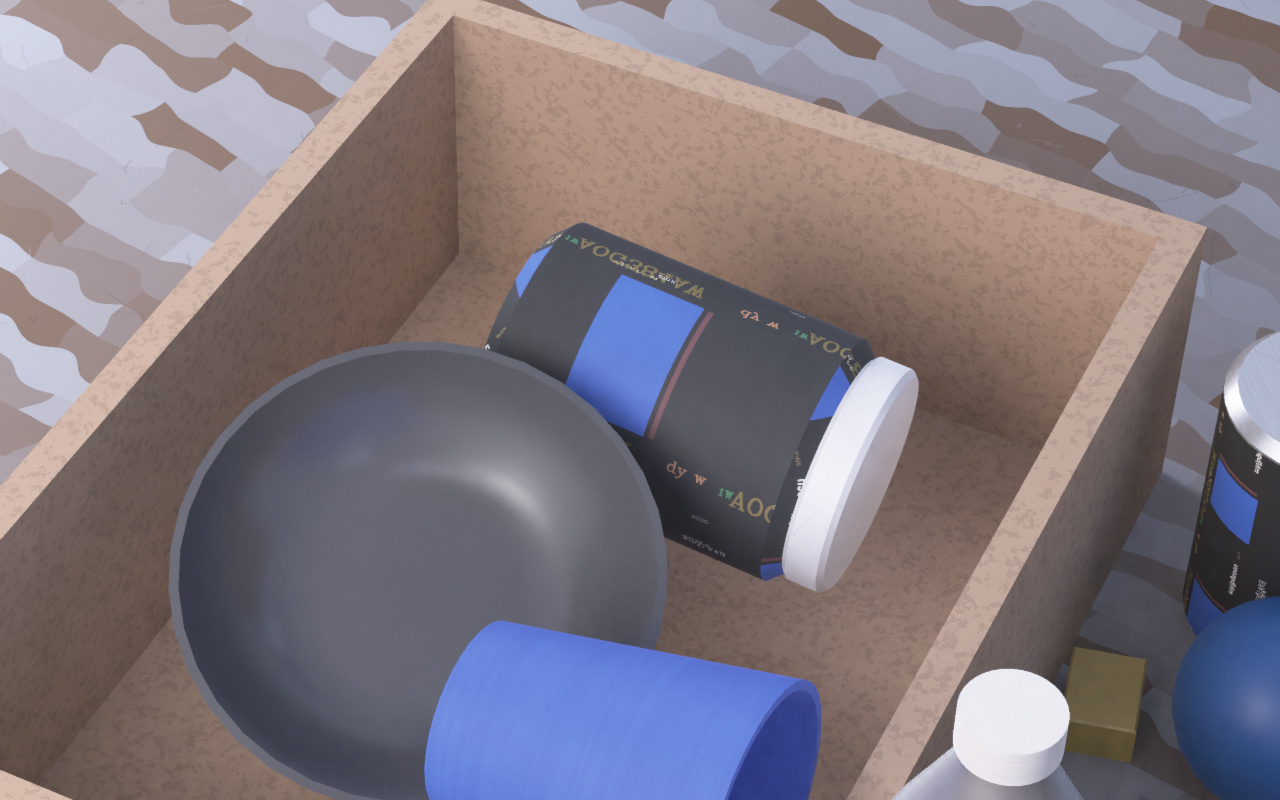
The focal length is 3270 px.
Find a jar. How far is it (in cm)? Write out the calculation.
Position in the image: (718, 400)
Edge pixels: (494, 322), (885, 489)
Apparent size = √((885 - 494)² + (489 - 322)²) = 425 px
Physical size ≈ 14.3 cm
Depth = focal length × physical size / apparent size = 3270 × 14.3 / 425 = 110.0 cm
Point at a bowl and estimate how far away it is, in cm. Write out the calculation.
Position in the image: (399, 551)
Edge pixels: (201, 693), (606, 422)
Apparent size = √((606 - 201)² + (693 - 422)²) = 487 px
Physical size ≈ 15.2 cm
Depth = focal length × physical size / apparent size = 3270 × 15.2 / 487 = 102.1 cm
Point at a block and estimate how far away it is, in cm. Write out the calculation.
Position in the image: (1103, 703)
Edge pixels: (1093, 755), (1111, 653)
Apparent size = √((1111 - 1093)² + (755 - 653)²) = 104 px
Physical size ≈ 3.6 cm
Depth = focal length × physical size / apparent size = 3270 × 3.6 / 104 = 113.2 cm
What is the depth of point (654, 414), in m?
1.045
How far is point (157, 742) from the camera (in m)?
1.104
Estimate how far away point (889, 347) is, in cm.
121.3
